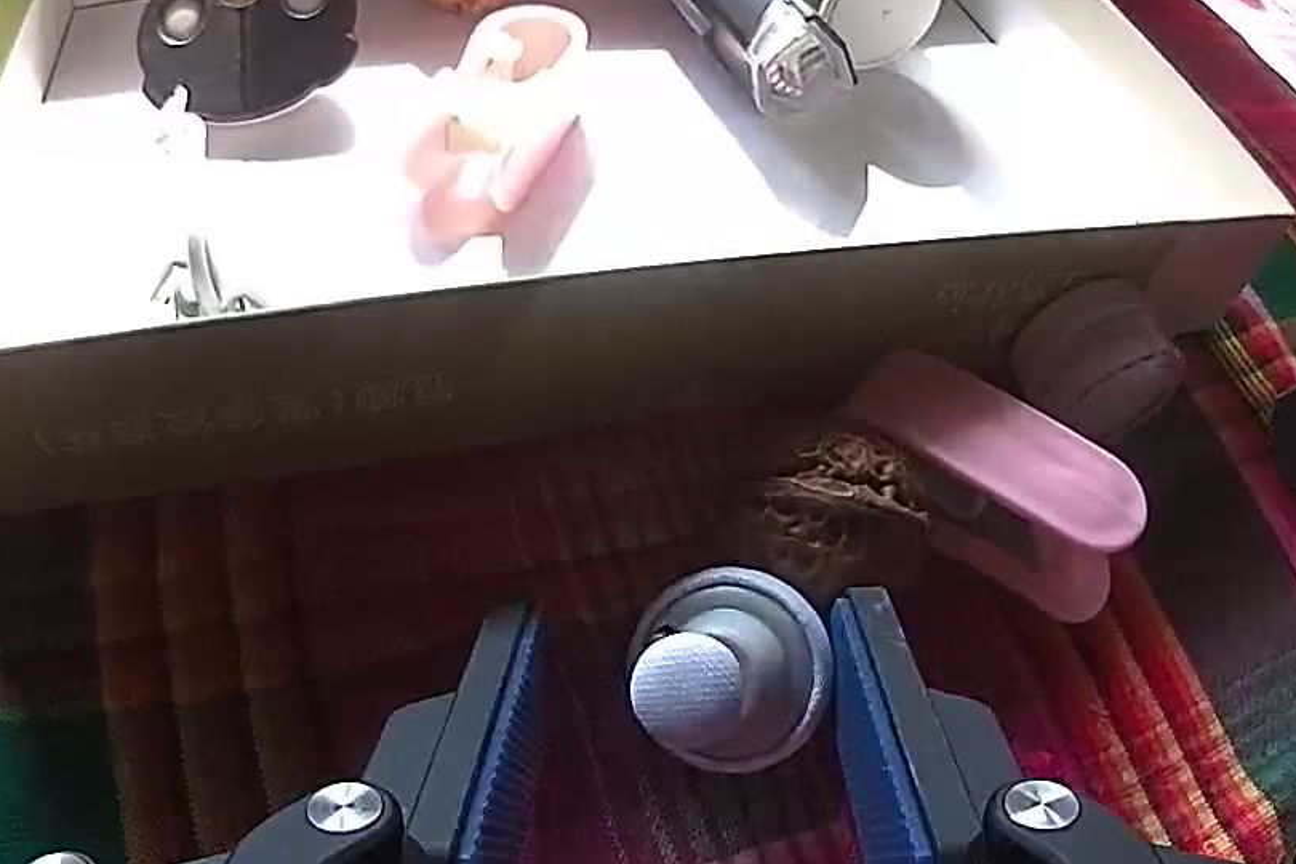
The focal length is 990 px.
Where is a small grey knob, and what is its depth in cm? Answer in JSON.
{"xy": [730, 690], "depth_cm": 10.6}
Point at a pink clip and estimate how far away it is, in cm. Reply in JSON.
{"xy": [1010, 474], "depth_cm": 13.2}
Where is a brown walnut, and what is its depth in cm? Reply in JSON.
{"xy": [842, 506], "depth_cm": 12.5}
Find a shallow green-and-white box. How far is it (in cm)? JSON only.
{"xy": [530, 338], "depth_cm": 12.7}
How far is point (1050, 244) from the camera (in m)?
0.147
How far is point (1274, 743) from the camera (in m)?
0.135
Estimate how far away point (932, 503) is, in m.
0.130
